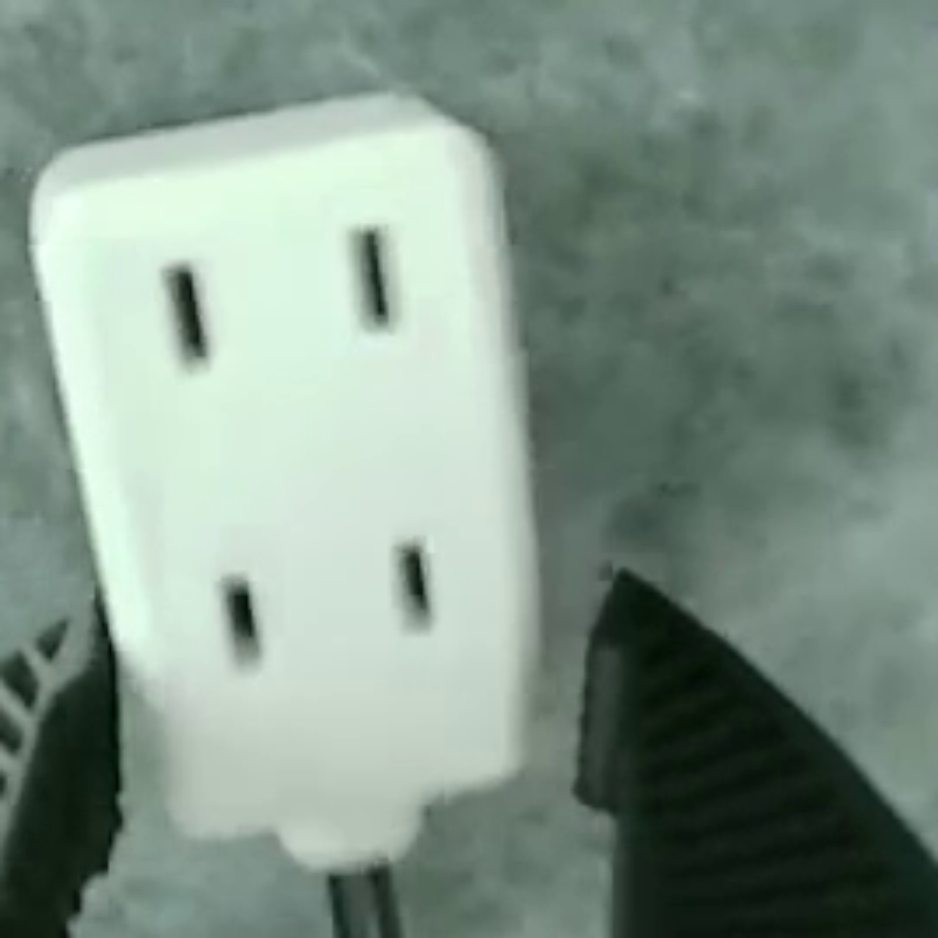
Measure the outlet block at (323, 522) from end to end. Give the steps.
Real span ≈ 5.2 cm
Edges: (247, 115), (386, 858)
Apparent span = √((386 - 247)² + (858 - 115)²) = 756 px
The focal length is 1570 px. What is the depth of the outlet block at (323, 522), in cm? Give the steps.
Distance = focal length · real span / apparent span = 1570 · 5.2 / 756 = 10.8 cm
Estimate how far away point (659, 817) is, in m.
0.096
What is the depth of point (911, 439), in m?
0.128
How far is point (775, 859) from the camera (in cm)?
9.2
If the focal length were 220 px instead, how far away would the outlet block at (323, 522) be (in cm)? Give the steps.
Distance = focal length · real span / apparent span = 220 · 5.2 / 756 = 1.5 cm
